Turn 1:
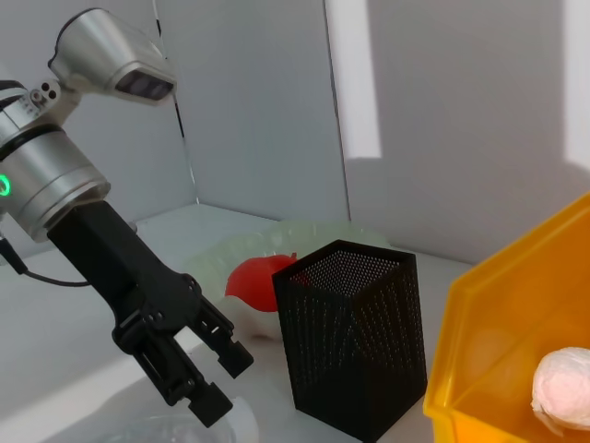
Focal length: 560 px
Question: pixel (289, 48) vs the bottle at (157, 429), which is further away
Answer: Pixel (289, 48)

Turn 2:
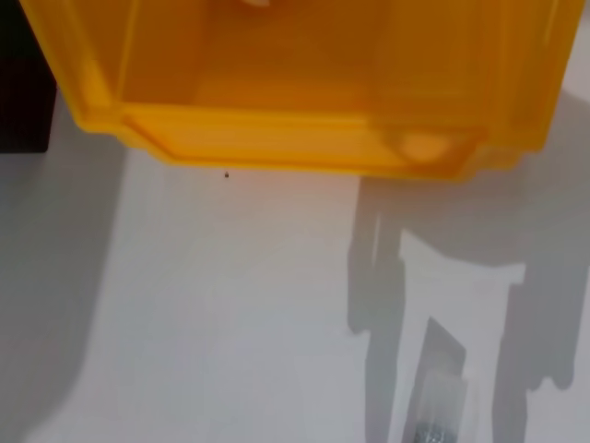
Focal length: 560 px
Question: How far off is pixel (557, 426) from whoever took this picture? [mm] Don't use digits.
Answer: One hundred ninety-four millimetres

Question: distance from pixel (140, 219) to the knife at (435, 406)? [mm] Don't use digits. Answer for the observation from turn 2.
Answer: One hundred thirty-eight millimetres

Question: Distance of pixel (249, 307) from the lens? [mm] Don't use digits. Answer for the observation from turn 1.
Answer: Four hundred seventy-eight millimetres

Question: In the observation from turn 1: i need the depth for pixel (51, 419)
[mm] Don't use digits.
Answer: Four hundred fifty-one millimetres

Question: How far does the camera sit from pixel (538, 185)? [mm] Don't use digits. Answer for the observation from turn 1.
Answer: Five hundred twenty-nine millimetres

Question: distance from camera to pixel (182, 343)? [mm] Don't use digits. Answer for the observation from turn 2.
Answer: Two hundred twenty millimetres

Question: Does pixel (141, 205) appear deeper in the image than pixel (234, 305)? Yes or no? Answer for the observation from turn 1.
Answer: Yes

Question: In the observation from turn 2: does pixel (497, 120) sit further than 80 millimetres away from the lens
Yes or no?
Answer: Yes

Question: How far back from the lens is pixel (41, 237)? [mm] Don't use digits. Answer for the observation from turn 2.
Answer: Two hundred forty-one millimetres

